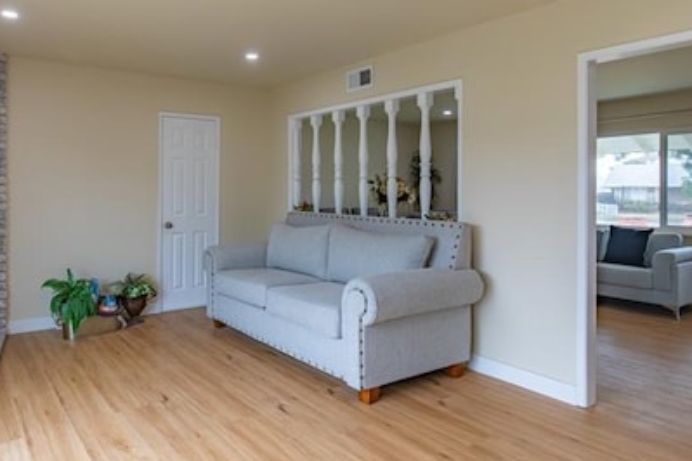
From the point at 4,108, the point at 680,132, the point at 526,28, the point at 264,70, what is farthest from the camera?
the point at 680,132

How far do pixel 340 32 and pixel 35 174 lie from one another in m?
2.87

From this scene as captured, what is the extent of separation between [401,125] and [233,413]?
591cm

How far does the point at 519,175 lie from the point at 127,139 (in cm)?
343

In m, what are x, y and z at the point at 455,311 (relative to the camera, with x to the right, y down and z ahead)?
(0.69, 0.52, 3.57)

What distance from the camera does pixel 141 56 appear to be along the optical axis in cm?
411

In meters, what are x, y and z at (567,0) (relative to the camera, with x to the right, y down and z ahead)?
(1.28, -1.36, 3.17)

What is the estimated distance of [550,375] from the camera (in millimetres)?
3410

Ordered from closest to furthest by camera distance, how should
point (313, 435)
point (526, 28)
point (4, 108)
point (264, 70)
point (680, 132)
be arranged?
point (313, 435), point (526, 28), point (4, 108), point (264, 70), point (680, 132)

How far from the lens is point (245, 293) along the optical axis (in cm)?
405

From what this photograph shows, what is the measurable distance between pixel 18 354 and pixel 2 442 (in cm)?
152

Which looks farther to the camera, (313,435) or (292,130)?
(292,130)

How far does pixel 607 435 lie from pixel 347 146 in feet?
16.7

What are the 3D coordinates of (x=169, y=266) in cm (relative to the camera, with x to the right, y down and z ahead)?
(-178, 35, 506)

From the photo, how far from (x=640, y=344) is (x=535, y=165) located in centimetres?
220

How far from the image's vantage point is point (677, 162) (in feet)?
20.9

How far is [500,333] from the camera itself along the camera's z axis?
3663 mm

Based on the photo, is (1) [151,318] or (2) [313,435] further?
(1) [151,318]

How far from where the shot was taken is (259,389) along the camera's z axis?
130 inches

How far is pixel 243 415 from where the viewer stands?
2.92m

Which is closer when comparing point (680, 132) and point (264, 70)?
point (264, 70)

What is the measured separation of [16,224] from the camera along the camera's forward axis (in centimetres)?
415

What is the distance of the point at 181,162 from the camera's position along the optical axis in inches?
200
